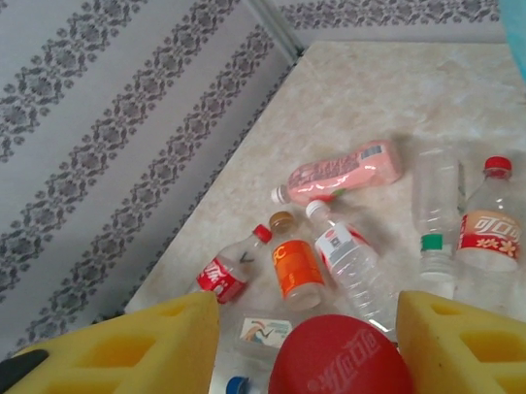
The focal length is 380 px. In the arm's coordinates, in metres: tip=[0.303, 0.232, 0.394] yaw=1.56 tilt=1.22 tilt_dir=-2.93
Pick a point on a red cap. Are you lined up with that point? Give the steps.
Red cap: pixel (339, 355)
Spot straight below the gripper: below the image
Error right in the image ≈ 0.010 m
Error up in the image ≈ -0.013 m (measured in the arm's xy plane; from this camera angle, the point appears above the landing spot)
Image right, in the arm's axes = (cos(yaw), sin(yaw)) = (cos(1.56), sin(1.56)) = (0.011, 1.000)
Image up, in the arm's axes = (-sin(yaw), cos(yaw)) = (-1.000, 0.011)
Move = error right × image right + error up × image up = 0.010 × (0.011, 1.000) + (-0.013) × (-1.000, 0.011) = (0.013, 0.010) m
Goal = tip + move = (0.303, 0.232) + (0.013, 0.010) = (0.316, 0.242) m
Length of the move = √(0.013² + 0.010²) = 0.016 m
Lined up (within 0.02 m)? 0.016 < 0.02, so yes
